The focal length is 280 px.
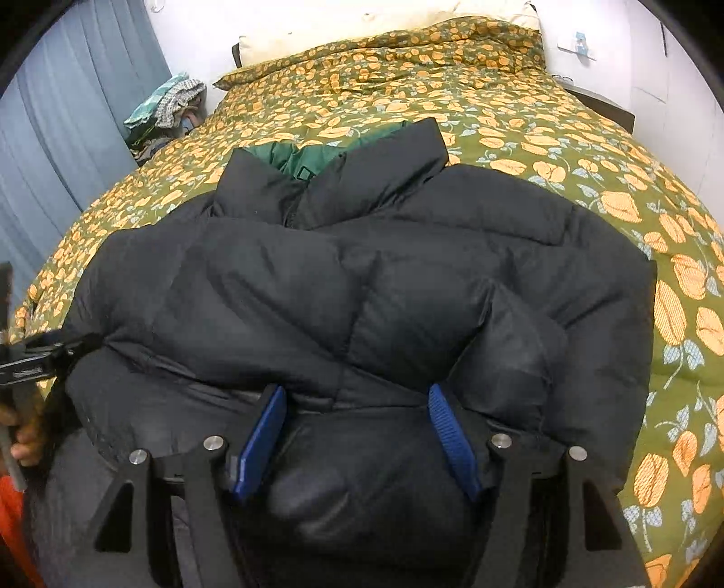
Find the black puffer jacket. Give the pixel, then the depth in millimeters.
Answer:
(362, 290), 109 millimeters

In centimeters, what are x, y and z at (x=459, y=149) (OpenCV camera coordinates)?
(11.1, -17.7, 24.9)

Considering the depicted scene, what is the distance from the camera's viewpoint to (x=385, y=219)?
162mm

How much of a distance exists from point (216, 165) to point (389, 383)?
522mm

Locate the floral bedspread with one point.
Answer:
(588, 149)

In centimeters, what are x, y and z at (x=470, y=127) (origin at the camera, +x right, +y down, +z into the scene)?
(15.0, -24.3, 28.2)

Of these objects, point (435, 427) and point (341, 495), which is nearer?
point (341, 495)

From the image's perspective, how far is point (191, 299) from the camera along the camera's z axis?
121 millimetres

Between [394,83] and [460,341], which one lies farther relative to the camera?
[394,83]

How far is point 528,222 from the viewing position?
5.10 inches

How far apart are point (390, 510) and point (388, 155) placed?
213 mm

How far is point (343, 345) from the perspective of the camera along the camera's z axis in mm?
109

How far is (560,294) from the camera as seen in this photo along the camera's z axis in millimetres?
101

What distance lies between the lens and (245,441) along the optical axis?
0.071 meters

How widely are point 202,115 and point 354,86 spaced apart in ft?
5.589

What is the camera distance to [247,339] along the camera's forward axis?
11.1 cm

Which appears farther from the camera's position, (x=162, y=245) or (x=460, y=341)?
(x=162, y=245)

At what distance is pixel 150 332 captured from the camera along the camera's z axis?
0.121m

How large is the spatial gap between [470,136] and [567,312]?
272 millimetres
